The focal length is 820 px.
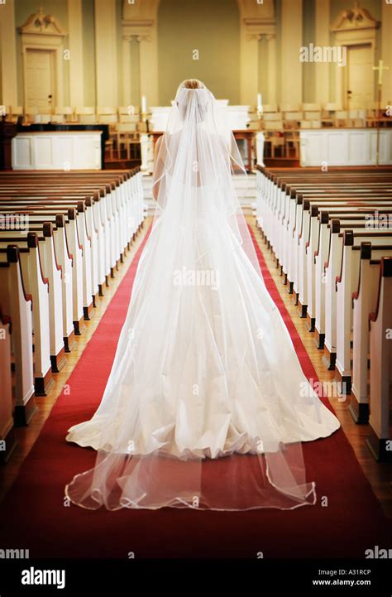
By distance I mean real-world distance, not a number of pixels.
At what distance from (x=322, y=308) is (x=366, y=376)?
157 centimetres

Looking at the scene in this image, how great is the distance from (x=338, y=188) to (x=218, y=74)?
12293 millimetres

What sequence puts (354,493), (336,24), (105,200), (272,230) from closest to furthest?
(354,493) → (105,200) → (272,230) → (336,24)

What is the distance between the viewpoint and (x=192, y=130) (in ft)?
13.6

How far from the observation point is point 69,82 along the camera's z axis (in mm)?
19875

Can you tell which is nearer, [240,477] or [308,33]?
[240,477]

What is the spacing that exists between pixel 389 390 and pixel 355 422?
0.63 metres

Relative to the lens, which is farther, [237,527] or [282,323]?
[282,323]

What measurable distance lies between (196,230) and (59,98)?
16600 mm

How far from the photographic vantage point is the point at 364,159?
15289 millimetres

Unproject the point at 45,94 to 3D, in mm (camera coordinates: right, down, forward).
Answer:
(-3632, -4922, 19844)

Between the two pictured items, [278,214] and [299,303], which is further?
[278,214]

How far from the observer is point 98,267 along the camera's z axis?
7.69m

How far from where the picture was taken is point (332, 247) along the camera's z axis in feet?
17.6

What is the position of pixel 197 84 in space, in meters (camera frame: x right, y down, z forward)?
(0.01, -1.07, 4.09)

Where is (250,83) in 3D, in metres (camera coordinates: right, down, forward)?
(1.32, -5.25, 20.03)

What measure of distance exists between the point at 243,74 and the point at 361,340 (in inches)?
661

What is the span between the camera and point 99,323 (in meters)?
6.65

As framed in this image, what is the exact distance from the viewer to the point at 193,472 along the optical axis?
350 centimetres

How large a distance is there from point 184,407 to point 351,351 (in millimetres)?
1602

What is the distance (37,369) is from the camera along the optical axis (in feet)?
15.9

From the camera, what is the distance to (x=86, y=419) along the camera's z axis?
14.3ft

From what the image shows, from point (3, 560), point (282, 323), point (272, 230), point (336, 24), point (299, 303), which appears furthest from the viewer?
point (336, 24)
